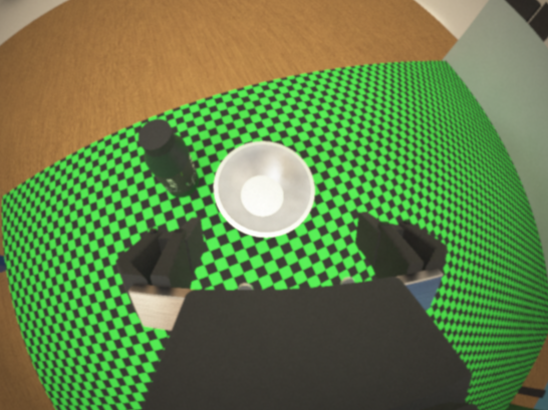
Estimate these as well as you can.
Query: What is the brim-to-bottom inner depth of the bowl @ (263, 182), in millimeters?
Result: 32
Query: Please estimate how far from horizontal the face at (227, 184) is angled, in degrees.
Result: 52
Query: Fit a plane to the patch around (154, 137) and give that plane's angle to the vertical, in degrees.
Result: 90
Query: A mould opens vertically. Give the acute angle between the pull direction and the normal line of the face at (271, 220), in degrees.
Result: 45
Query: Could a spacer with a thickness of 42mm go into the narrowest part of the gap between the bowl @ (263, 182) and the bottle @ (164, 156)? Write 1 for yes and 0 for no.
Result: 0
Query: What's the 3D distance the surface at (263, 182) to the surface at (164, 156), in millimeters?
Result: 127
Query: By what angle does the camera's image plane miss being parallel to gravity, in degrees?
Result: 73
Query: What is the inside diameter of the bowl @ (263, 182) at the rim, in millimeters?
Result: 98
